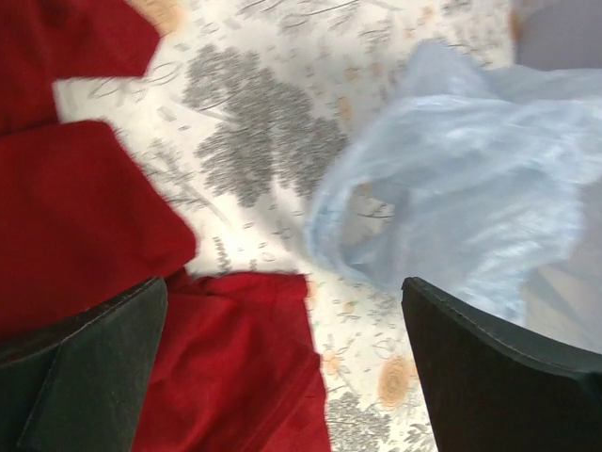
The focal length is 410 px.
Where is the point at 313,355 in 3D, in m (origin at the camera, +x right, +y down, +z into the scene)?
(0.007, 0.074, 0.232)

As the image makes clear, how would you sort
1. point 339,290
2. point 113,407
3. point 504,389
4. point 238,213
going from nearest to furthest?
point 504,389 → point 113,407 → point 238,213 → point 339,290

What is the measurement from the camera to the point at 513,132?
0.613 ft

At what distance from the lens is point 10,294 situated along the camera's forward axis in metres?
0.129

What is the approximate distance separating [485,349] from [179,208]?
16.2 cm

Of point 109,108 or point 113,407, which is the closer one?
point 113,407

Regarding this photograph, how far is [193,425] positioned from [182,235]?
91 millimetres

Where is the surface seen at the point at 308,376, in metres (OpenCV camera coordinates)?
(0.004, 0.083, 0.222)

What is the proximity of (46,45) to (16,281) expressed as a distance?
9.1cm

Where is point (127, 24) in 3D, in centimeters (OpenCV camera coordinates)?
(-7.9, -9.1, 18.0)

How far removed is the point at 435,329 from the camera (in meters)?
0.116

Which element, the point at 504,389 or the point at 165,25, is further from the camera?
the point at 165,25

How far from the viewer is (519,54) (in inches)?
19.17

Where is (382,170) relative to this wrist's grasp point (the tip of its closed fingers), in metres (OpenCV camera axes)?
(0.044, -0.047, 0.046)

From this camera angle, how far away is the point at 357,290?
29.9 centimetres

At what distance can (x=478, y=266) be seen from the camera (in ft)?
0.670

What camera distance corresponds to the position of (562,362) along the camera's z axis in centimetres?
7.1

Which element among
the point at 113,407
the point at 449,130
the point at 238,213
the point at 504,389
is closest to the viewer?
the point at 504,389

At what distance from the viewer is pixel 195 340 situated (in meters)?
0.202

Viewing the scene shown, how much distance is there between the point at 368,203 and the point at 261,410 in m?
0.164

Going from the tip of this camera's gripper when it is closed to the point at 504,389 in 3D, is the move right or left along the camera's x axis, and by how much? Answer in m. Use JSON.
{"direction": "right", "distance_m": 0.046}

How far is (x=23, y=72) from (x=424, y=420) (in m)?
0.379

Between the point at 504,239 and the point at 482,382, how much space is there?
0.129 m

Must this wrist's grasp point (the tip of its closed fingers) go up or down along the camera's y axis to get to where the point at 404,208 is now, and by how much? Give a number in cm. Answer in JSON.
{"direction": "up", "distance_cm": 2.9}

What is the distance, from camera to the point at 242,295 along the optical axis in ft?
0.741

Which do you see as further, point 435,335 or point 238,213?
point 238,213

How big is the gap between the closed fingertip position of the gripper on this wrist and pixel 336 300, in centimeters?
14.2
